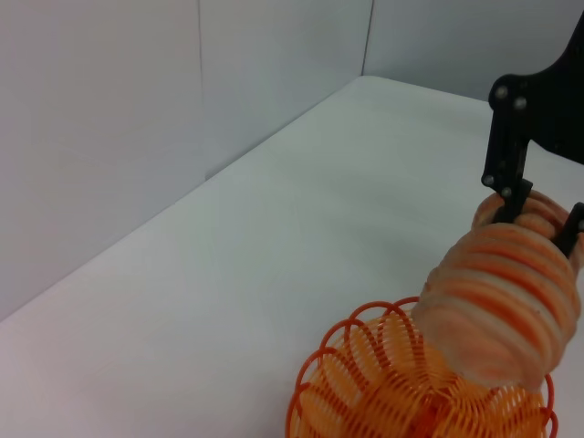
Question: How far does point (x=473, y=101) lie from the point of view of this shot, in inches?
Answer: about 32.5in

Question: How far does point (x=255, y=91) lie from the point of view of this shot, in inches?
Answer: about 24.8in

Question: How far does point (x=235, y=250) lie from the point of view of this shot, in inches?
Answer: about 19.9in

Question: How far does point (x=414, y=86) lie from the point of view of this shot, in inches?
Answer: about 34.1in

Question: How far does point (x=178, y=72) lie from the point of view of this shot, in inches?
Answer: about 19.8in

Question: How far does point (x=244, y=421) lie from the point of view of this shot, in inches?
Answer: about 14.3in

